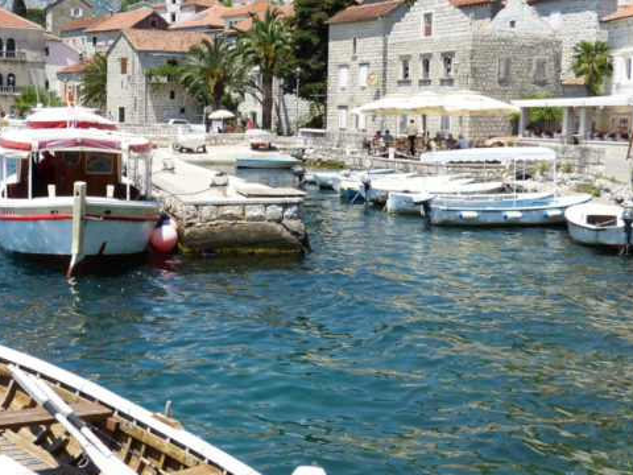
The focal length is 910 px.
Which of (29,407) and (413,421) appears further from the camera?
(413,421)

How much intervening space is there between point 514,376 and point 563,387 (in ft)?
2.16

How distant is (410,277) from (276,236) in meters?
3.13

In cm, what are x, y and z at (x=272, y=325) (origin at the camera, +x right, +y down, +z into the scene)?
(-70, 139, 1443)

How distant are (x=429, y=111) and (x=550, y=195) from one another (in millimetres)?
10194

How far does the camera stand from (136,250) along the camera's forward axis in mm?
18436

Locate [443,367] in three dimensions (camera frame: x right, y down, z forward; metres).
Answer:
(1.69, 1.73, 12.33)

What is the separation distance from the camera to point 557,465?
909cm

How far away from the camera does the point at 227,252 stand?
65.5 feet

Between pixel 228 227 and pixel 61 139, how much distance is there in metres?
4.04

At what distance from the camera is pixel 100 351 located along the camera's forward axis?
12568 millimetres

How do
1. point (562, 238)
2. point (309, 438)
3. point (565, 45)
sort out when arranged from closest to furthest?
1. point (309, 438)
2. point (562, 238)
3. point (565, 45)

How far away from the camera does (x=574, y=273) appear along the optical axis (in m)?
19.5

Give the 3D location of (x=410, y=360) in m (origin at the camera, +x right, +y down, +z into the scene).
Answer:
(1.28, 1.68, 12.59)

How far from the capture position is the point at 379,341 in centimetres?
1365

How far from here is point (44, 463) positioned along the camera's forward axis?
7.52m

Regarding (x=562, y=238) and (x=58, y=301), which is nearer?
(x=58, y=301)

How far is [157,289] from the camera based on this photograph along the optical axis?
1663cm

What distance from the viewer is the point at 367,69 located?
51.3 m

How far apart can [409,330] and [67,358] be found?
5249mm

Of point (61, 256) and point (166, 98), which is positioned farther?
point (166, 98)

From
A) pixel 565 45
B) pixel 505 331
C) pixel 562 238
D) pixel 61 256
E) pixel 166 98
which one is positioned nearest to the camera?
pixel 505 331

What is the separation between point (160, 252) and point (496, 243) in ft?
29.3
